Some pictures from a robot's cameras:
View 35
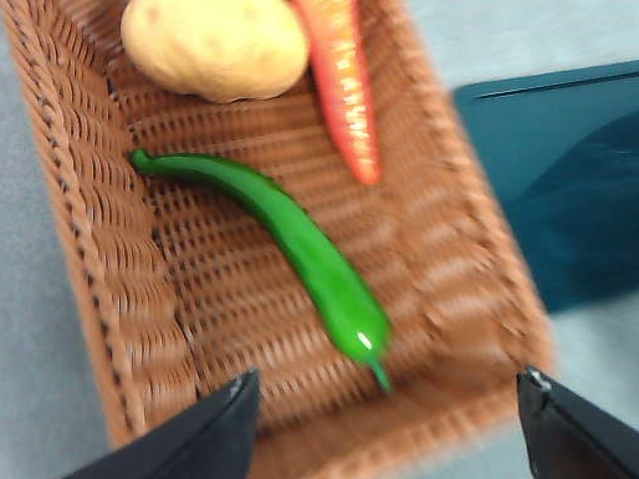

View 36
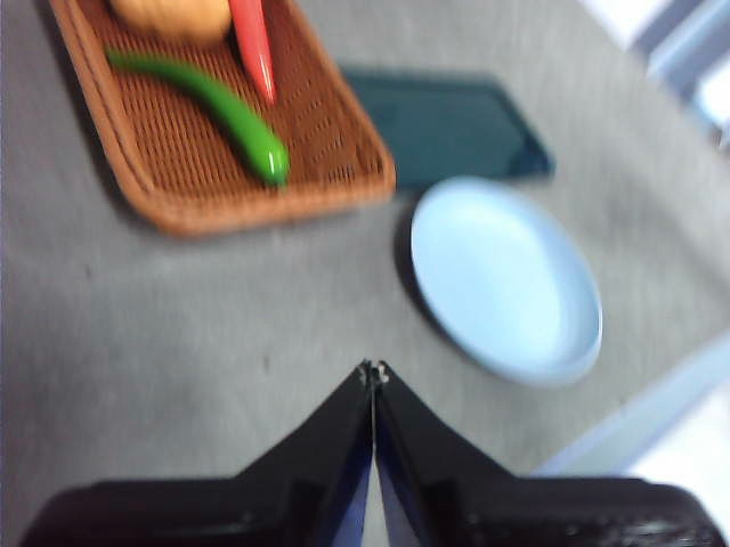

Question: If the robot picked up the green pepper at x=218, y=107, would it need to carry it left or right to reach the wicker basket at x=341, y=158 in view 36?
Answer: right

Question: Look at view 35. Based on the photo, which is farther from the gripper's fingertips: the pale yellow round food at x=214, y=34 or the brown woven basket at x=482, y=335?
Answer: the pale yellow round food

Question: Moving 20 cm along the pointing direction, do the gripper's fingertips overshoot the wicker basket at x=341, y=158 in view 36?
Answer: no

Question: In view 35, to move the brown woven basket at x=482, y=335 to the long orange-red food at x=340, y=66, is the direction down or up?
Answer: up

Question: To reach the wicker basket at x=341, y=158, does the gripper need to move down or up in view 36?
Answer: up

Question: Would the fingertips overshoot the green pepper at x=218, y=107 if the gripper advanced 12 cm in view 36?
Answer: no

